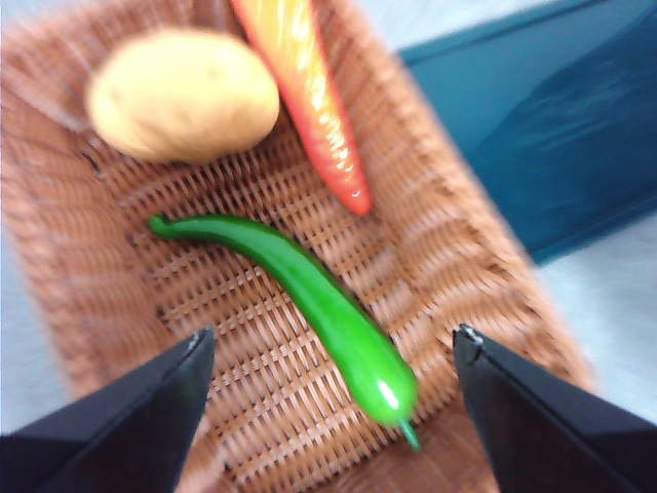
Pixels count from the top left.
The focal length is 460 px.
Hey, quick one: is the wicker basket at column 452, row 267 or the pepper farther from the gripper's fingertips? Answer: the wicker basket
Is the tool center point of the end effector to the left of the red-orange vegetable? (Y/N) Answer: N
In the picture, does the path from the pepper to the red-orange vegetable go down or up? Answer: up
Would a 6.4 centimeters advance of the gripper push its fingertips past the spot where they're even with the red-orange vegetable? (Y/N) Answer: N
